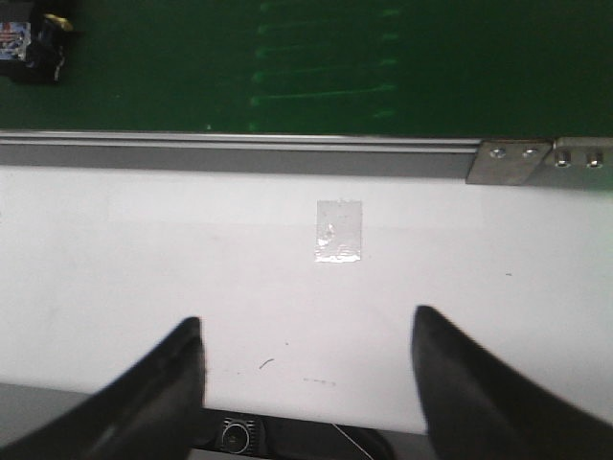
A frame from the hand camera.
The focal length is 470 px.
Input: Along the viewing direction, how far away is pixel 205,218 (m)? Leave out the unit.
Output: 0.331
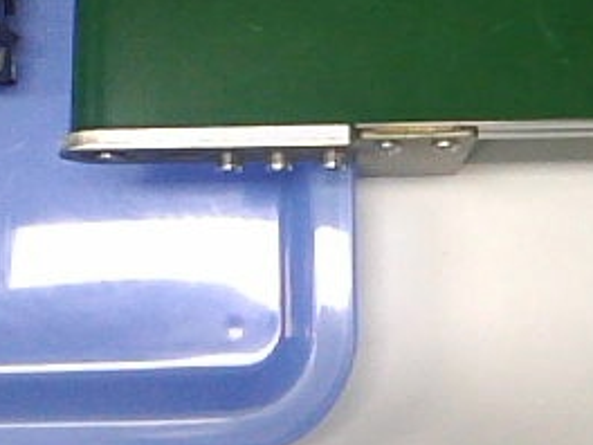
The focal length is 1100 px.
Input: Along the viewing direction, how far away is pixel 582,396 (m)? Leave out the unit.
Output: 0.347
